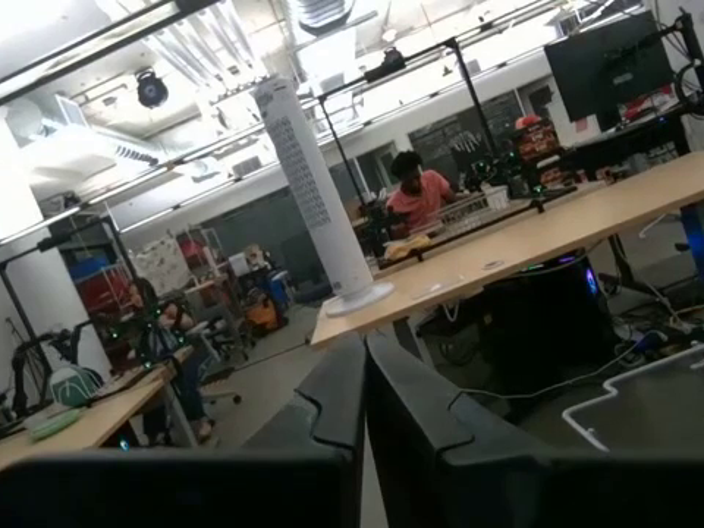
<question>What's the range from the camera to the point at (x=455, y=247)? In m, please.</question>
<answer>2.171m</answer>
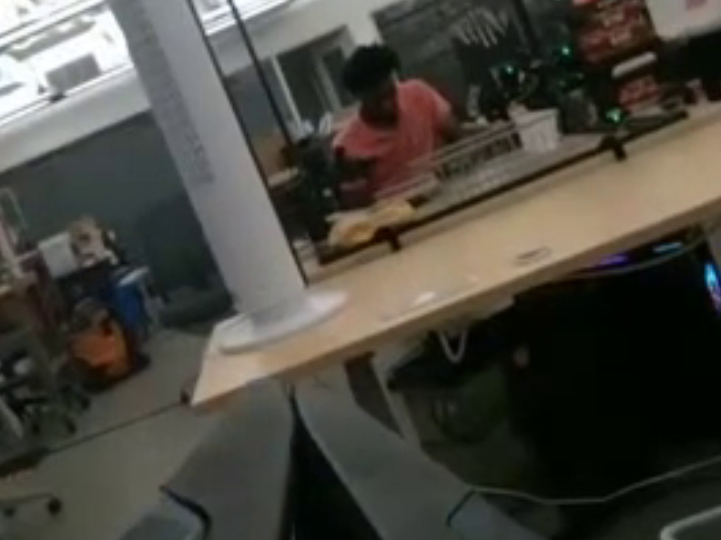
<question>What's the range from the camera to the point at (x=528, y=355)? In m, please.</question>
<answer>2.115m</answer>
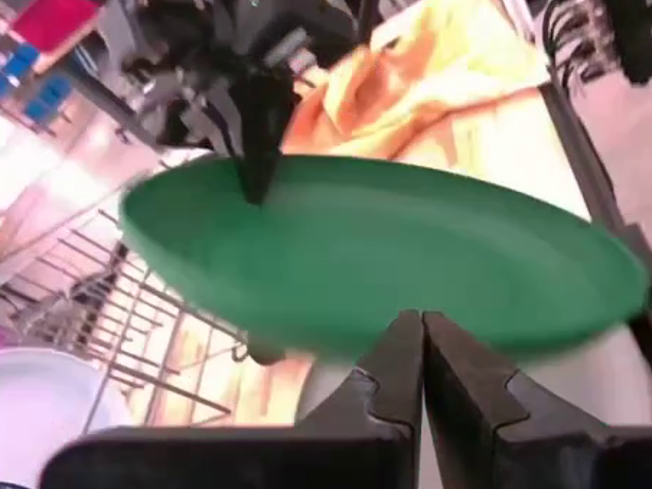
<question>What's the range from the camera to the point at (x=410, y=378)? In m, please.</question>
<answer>0.070m</answer>
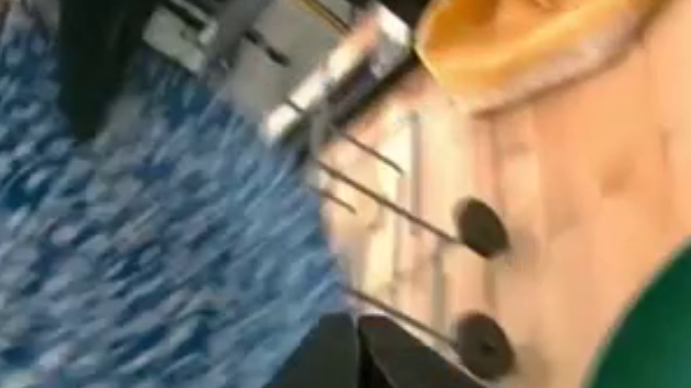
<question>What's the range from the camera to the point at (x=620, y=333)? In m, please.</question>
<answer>0.373m</answer>
